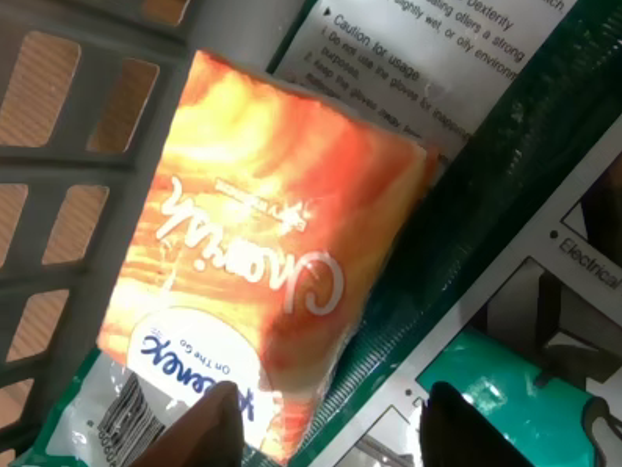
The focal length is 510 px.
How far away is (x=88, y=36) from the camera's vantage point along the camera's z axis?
0.360 feet

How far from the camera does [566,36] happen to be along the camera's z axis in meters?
0.097

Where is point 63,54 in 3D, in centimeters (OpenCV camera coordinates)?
(-5.2, -3.8, 10.8)

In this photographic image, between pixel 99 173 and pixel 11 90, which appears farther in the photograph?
pixel 99 173

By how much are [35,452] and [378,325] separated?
132mm

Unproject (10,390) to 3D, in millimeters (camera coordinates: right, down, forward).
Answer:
(-94, 49, 162)

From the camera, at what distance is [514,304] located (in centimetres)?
10.7

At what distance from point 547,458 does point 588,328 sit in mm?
31

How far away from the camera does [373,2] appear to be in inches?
4.54

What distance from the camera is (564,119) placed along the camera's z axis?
3.89 inches

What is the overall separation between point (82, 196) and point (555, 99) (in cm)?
11.6

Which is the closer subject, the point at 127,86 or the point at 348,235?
the point at 348,235

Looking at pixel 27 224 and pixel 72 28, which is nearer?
pixel 72 28

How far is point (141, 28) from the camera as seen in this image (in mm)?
118

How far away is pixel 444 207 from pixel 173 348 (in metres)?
0.067

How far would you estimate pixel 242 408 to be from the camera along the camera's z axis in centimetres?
10.8

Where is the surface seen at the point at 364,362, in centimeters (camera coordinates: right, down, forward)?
(1.3, 3.1, 12.4)

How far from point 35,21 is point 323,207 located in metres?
0.067

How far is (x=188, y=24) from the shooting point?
127mm

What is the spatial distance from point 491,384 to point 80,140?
11.2cm

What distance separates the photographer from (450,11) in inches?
4.22
